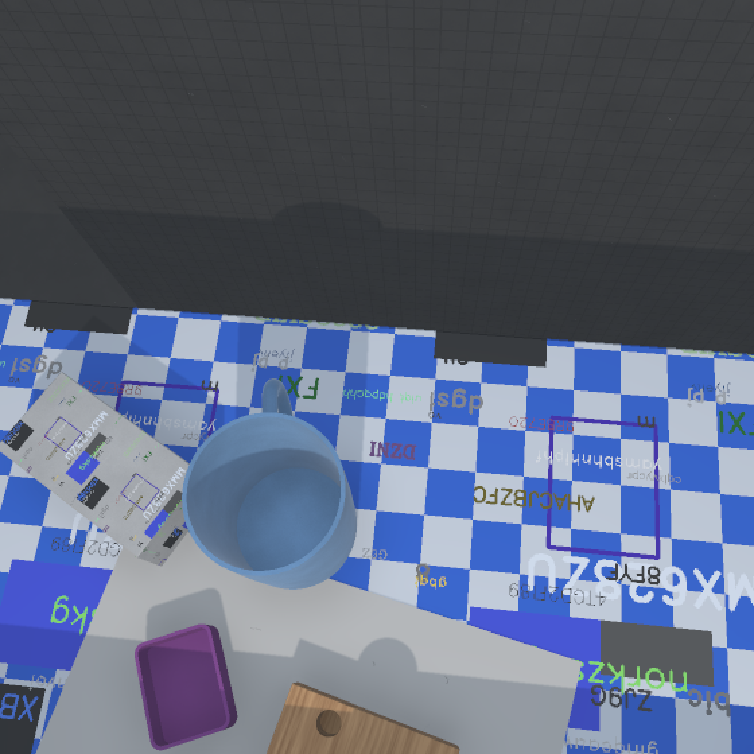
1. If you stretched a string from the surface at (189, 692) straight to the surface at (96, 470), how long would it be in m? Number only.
0.16
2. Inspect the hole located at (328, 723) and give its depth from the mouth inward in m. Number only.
0.02
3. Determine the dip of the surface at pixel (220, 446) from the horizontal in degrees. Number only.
90
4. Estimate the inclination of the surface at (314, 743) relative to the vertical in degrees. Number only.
90
